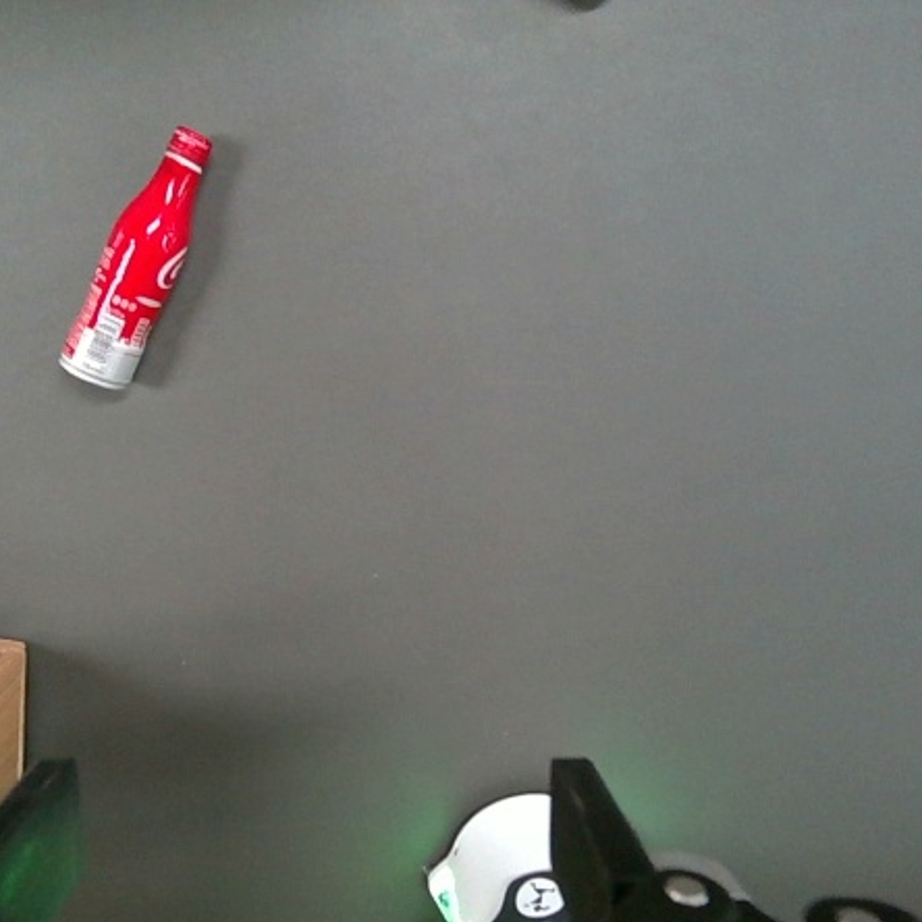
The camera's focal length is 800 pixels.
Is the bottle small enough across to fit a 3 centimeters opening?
No.
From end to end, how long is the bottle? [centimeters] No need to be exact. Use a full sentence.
The span of the bottle along its longest direction is 19 centimeters.
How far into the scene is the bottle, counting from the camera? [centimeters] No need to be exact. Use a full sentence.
The z-distance from the camera to the bottle is 56 centimeters.
